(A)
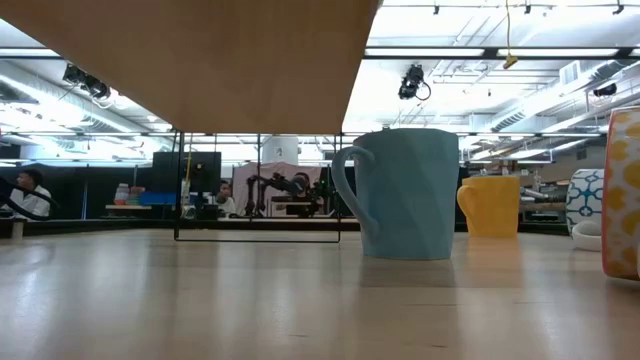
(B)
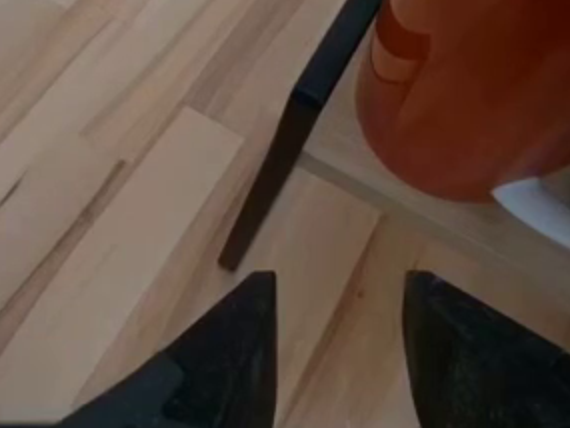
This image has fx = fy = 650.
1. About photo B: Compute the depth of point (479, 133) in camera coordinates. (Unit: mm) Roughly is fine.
Depth: 174 mm.
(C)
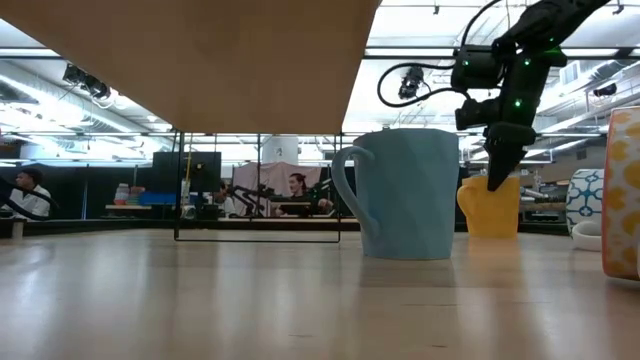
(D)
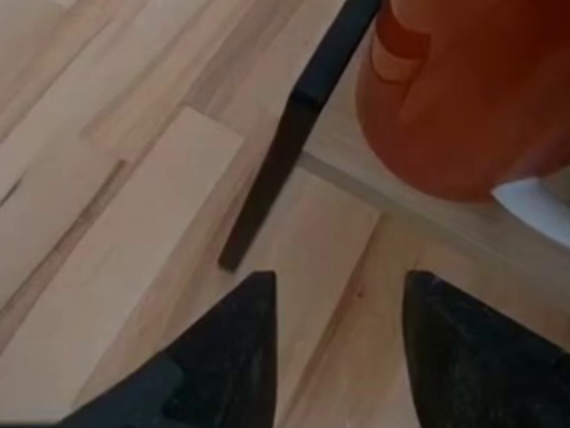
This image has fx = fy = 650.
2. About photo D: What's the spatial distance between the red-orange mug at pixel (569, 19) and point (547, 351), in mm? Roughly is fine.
It's about 80 mm.
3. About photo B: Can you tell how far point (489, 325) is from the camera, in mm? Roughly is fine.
84 mm from the camera.
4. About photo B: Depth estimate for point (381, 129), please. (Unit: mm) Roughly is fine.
Looks like 208 mm.
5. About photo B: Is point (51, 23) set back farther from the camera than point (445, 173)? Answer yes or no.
yes
